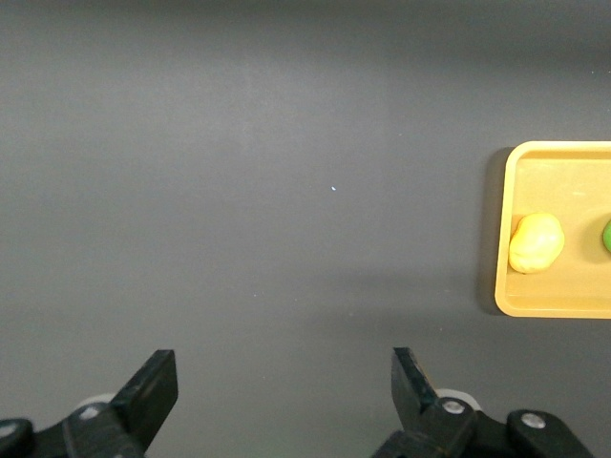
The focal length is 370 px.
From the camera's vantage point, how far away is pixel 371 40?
1.776ft

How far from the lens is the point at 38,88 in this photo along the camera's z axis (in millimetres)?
572

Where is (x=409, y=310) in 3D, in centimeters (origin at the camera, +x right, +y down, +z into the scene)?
(16.3, 12.5, 59.8)

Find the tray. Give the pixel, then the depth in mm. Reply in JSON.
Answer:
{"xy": [573, 191], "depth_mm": 556}

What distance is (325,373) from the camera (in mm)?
620

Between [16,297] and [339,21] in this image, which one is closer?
[339,21]

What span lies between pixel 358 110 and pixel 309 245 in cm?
22.0

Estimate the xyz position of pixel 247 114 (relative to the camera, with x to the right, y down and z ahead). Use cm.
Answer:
(-9.3, -18.1, 56.5)

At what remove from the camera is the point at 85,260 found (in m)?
0.610

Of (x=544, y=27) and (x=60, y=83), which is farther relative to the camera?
(x=60, y=83)

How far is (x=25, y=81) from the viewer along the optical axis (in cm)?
57.2

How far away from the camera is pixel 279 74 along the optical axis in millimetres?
554

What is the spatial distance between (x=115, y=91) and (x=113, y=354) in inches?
17.16

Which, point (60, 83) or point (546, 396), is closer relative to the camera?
point (60, 83)

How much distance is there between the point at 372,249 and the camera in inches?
23.08

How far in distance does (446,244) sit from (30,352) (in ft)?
2.393

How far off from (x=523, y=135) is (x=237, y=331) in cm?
54.4

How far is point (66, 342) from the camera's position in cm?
63.4
